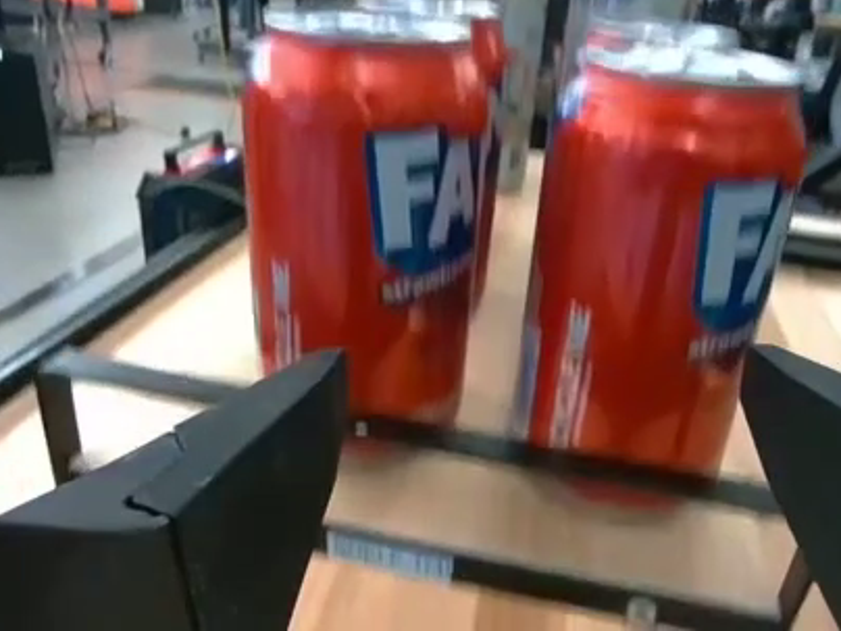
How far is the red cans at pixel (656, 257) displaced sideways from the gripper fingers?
right 2.8 cm
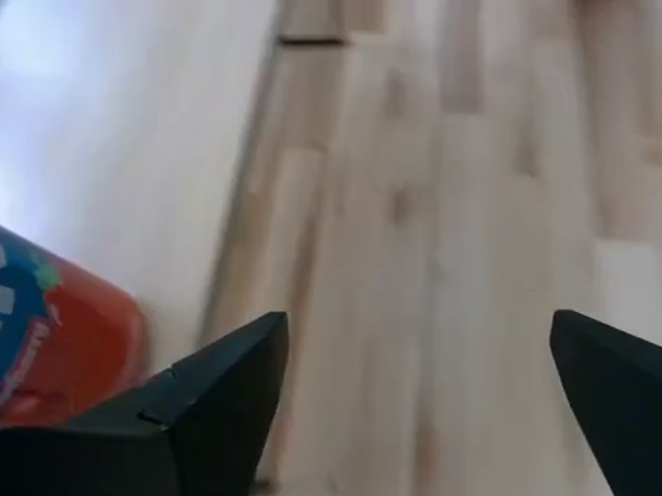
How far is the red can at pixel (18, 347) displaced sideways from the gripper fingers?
left 11.4 cm
